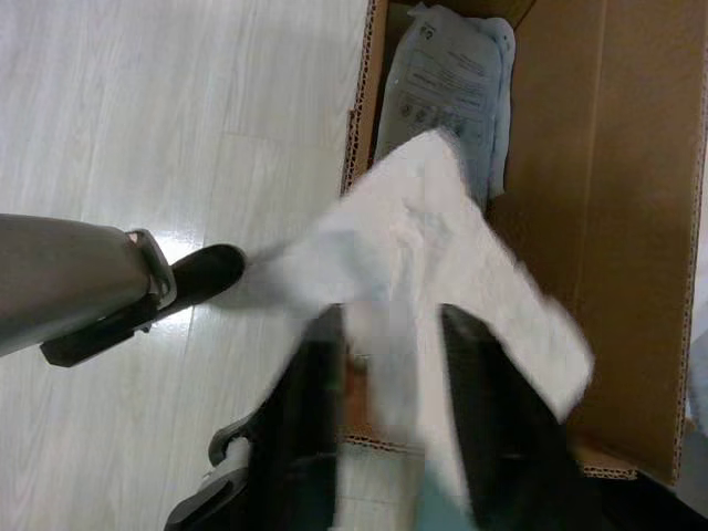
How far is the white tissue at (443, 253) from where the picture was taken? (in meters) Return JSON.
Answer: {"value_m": 0.174}
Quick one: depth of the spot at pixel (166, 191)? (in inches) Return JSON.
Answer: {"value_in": 24.6}
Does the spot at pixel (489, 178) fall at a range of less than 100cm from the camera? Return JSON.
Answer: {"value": true}
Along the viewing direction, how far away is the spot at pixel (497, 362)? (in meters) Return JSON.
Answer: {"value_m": 0.088}
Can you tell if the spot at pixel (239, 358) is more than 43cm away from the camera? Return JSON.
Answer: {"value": true}
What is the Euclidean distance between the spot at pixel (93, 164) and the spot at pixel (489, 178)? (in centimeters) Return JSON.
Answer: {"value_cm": 53.1}
